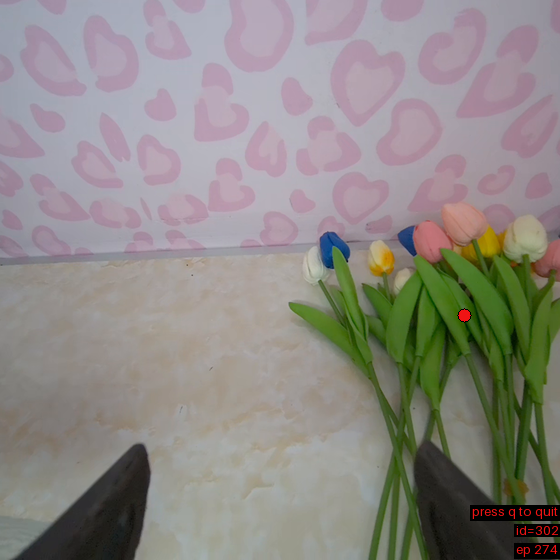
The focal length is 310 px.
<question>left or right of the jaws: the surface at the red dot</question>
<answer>Right.</answer>
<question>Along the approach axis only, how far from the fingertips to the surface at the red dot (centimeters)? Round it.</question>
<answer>Approximately 20 centimeters.</answer>
